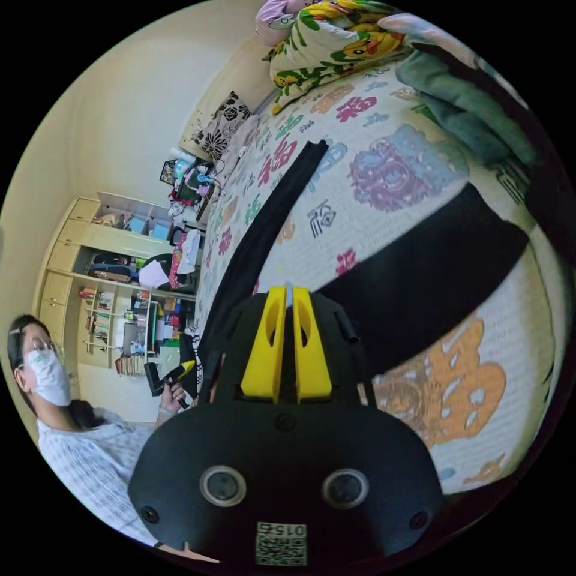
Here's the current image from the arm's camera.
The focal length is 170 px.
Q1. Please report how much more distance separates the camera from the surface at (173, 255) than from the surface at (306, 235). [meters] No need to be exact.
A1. 1.4

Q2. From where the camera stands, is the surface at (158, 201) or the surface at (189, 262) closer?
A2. surface at (189, 262)

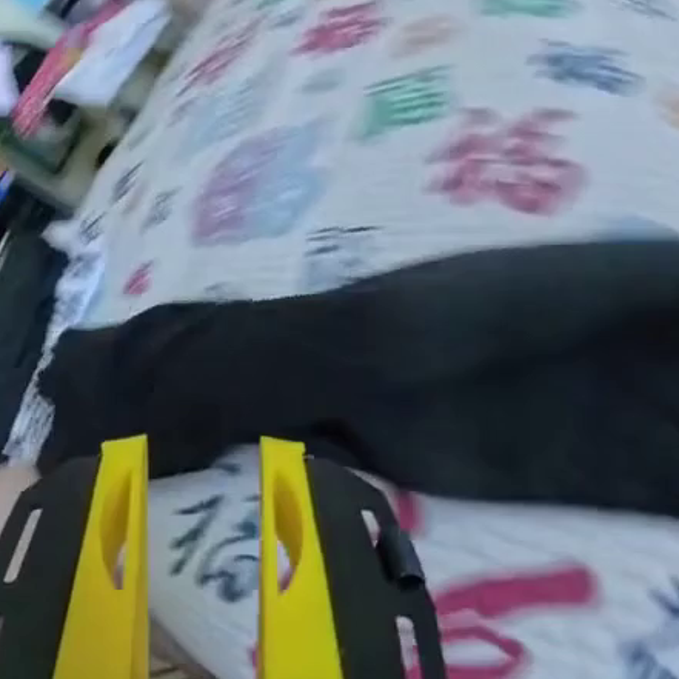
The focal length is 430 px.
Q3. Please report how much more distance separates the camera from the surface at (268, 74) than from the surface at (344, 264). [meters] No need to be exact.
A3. 0.2

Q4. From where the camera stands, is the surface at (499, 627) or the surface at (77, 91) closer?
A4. surface at (499, 627)

